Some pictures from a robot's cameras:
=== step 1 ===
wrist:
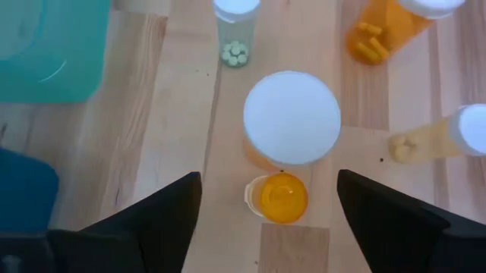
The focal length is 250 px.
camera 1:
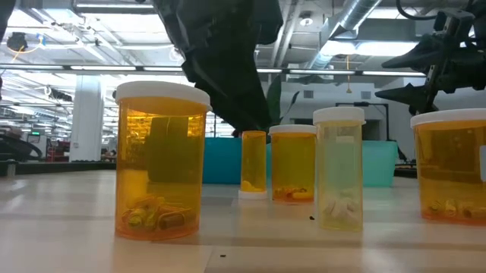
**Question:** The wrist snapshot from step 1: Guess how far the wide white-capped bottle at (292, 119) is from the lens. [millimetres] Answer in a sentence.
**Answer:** The depth of the wide white-capped bottle at (292, 119) is 111 millimetres.

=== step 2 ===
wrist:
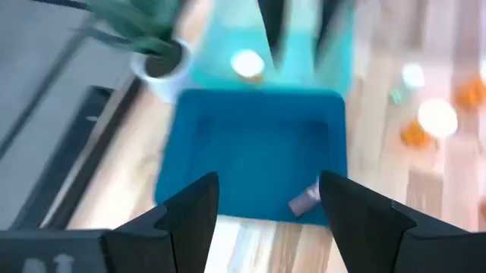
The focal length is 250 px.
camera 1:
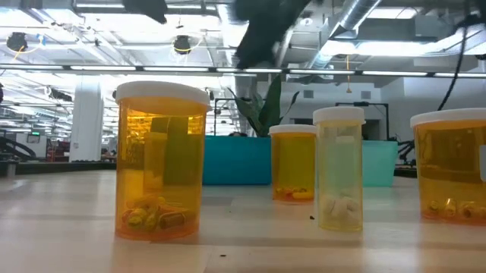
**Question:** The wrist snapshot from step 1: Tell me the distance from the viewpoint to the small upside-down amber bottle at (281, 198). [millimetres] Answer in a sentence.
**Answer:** From the lens, the small upside-down amber bottle at (281, 198) is about 108 millimetres away.

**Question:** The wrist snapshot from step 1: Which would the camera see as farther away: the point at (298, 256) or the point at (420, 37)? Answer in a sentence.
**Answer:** Between the point at (298, 256) and the point at (420, 37), the greater distance from the camera belongs to the point at (420, 37).

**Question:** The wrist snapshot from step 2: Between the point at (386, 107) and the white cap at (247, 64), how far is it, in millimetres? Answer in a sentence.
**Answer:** A straight line from the white cap at (247, 64) to the point at (386, 107) would be 247 millimetres long.

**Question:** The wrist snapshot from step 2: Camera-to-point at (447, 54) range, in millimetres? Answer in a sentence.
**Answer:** The picture puts the point at (447, 54) at a depth of 438 millimetres.

